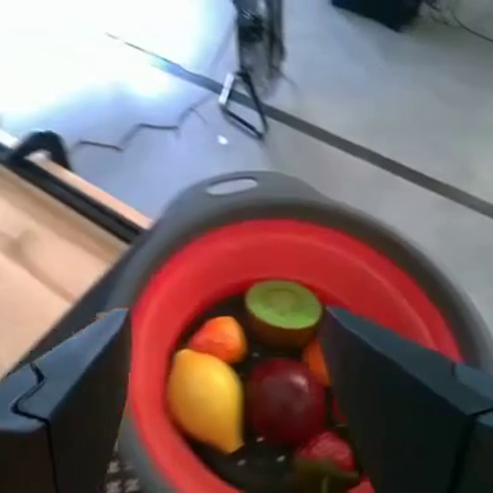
Would you mind estimating how wide the dark-red plum is in centimetres?
4.5
I want to know how far the yellow lemon is from the camera. Answer in centimetres.
25.0
So how far is the dark-red plum near [285, 401] from the yellow lemon near [206, 397] in centimetres?
4.4
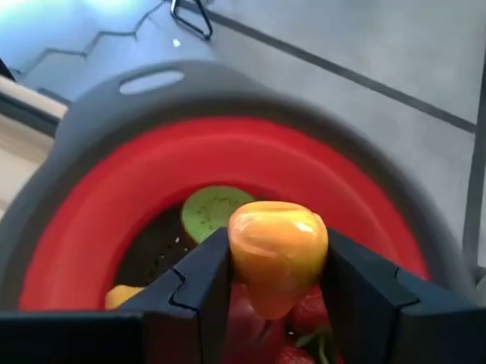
Would you mind estimating how wide the small orange fruit is in centimetres?
2.6
I want to know how far the small orange fruit is from the camera. Answer in centimetres.
8.7
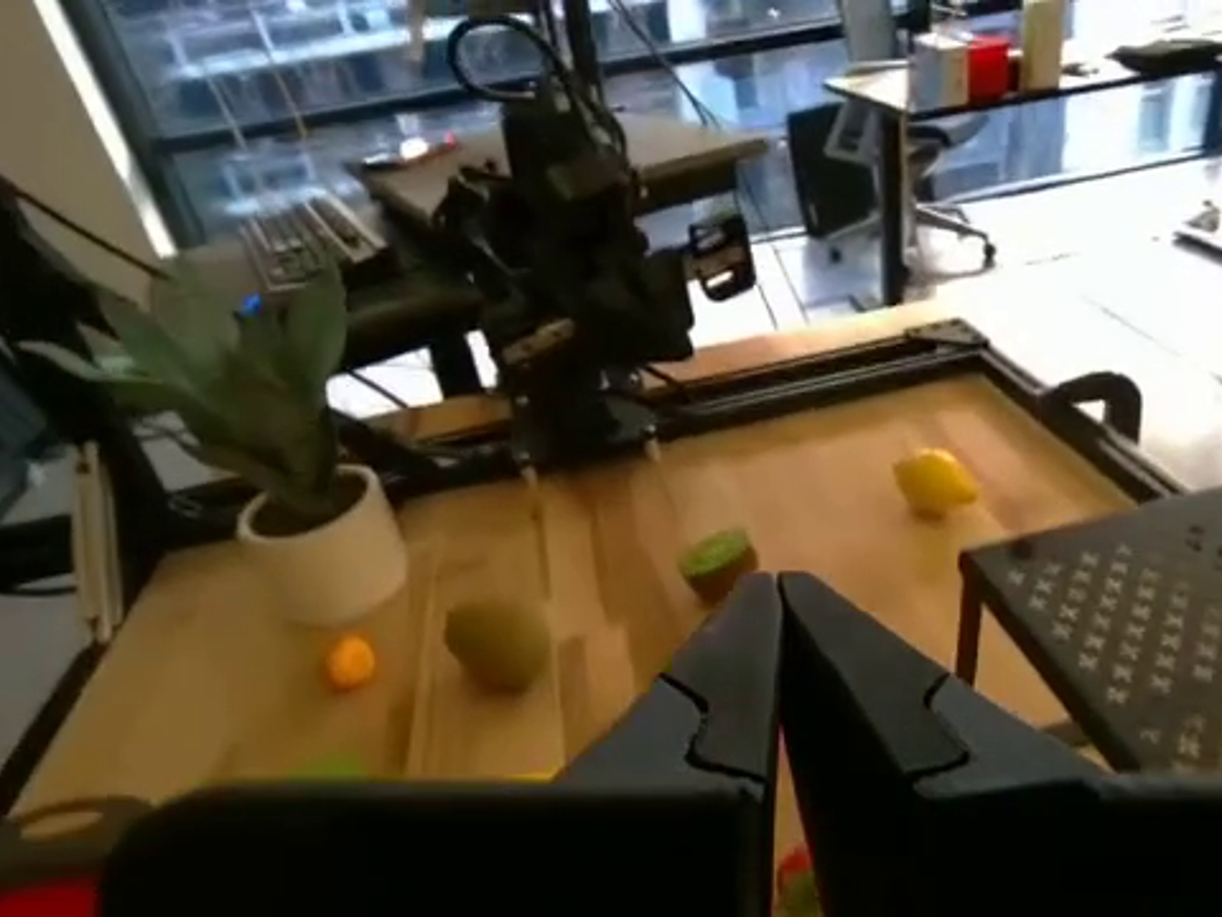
Would you mind estimating how wide the kiwi is in centimetres?
5.9
I want to know how far the kiwi is from the camera. Answer in centimetres.
48.2
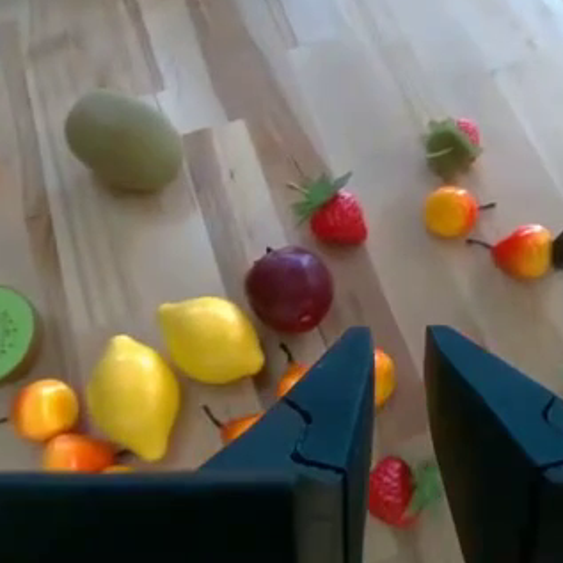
Would you mind estimating how wide the whole brown kiwi is in centimetres?
6.9
I want to know how far the whole brown kiwi is from the camera. Answer in centimetres.
32.7
